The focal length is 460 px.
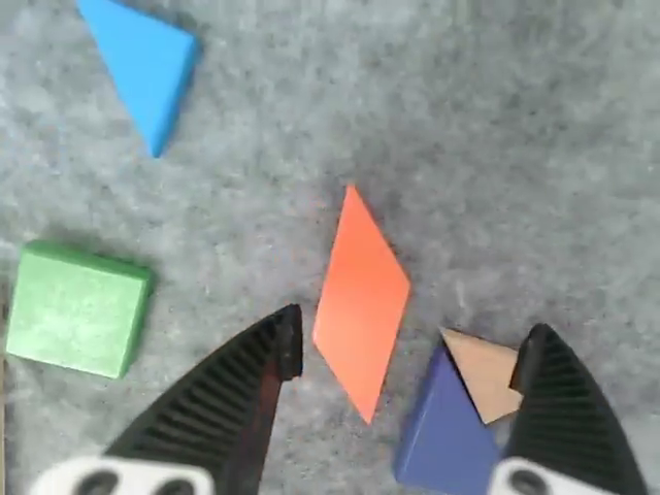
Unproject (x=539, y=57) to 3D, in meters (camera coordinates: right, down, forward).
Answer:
(0.059, -0.056, 0.138)

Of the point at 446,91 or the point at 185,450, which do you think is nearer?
the point at 185,450

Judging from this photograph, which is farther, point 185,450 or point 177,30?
point 177,30

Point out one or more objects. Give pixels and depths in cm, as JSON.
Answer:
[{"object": "green square", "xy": [77, 307], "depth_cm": 14.1}, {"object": "dark blue triangle", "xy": [443, 437], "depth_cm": 15.5}, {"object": "orange parallelogram", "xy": [361, 299], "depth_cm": 14.3}, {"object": "light blue triangle", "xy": [139, 63], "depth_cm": 12.9}]

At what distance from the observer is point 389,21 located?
0.444 feet

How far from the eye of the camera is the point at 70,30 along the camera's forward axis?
135mm

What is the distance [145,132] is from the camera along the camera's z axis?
13.3cm

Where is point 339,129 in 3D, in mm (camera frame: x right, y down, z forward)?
(0, -36, 141)

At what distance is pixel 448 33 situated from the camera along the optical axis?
0.136 meters

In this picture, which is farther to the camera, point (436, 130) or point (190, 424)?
point (436, 130)

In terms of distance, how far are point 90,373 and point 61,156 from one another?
0.235ft

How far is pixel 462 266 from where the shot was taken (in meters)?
0.150

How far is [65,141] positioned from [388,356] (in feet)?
0.391

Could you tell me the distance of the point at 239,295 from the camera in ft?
0.496

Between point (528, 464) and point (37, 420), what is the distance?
0.527ft

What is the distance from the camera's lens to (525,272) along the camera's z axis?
0.494ft

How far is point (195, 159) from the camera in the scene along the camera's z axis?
0.143 m

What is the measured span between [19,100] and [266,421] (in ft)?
0.396
